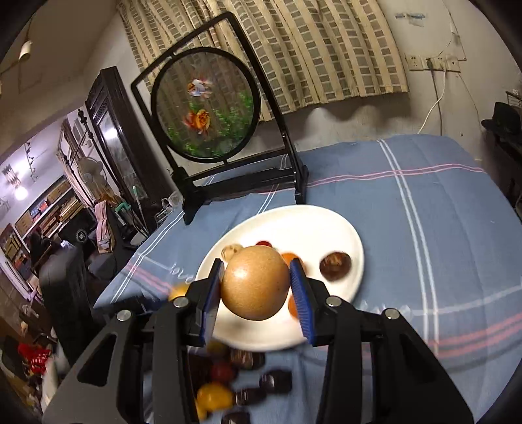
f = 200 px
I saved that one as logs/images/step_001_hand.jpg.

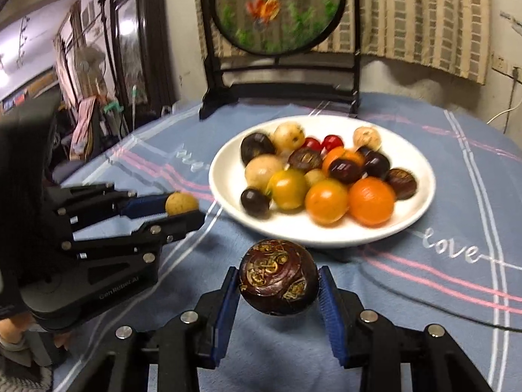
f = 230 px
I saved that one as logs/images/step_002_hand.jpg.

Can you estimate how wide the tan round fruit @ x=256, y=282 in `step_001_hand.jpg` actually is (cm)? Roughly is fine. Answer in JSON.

{"answer_cm": 4}

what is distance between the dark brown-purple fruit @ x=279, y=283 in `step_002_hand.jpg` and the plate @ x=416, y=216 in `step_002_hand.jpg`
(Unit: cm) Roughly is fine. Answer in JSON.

{"answer_cm": 14}

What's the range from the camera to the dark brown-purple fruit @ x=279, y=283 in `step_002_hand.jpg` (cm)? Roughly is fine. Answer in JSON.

{"answer_cm": 10}

